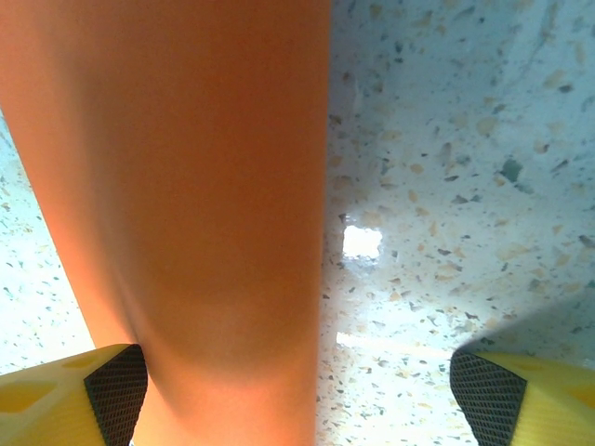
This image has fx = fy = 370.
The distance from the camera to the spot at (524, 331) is 3.2 inches.
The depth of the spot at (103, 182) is 3.2 inches.
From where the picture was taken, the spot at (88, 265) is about 4.0 inches away.
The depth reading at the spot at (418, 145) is 2.6 inches.
